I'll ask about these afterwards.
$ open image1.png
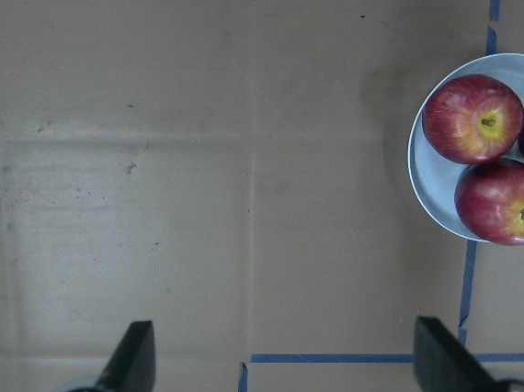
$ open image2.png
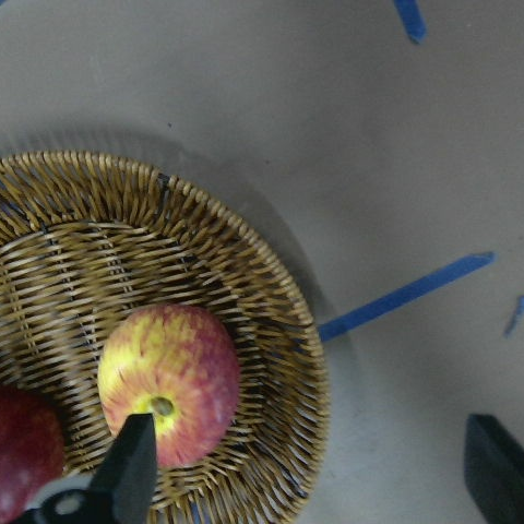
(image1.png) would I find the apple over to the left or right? right
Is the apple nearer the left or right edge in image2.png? left
